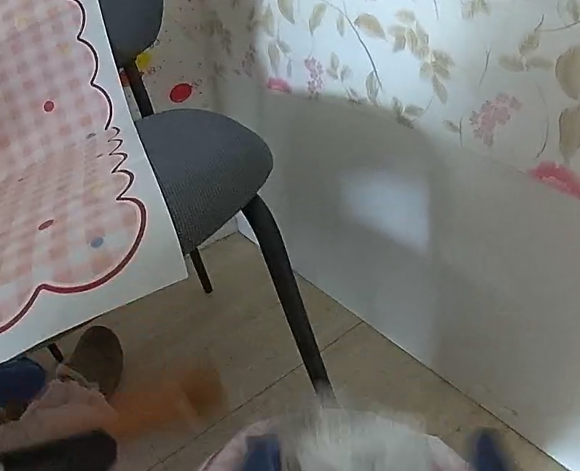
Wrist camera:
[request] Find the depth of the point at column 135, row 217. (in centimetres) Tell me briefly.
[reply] Around 31.1 centimeters.
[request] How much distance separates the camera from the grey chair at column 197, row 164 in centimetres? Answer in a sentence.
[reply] The grey chair at column 197, row 164 sits about 36.0 centimeters away.
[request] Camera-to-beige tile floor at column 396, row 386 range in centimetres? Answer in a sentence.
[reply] That's 70.4 centimeters.
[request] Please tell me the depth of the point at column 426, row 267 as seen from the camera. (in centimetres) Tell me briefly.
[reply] 62.5 centimeters.
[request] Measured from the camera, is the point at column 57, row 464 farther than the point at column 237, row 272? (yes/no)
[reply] No.
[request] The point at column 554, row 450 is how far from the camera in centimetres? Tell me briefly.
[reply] Maybe 52.4 centimeters.
